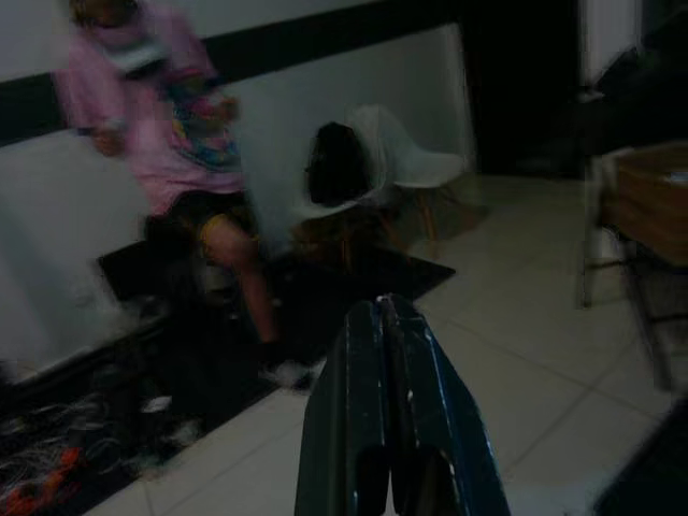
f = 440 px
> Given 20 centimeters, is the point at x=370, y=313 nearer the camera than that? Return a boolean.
True
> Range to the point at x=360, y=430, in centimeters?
About 6.8 centimeters
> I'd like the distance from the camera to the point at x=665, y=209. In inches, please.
About 36.7 inches
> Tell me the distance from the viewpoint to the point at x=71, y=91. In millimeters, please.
About 1190 millimeters
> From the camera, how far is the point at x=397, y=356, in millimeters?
About 81 millimeters
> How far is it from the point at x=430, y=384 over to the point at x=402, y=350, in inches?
About 0.4 inches
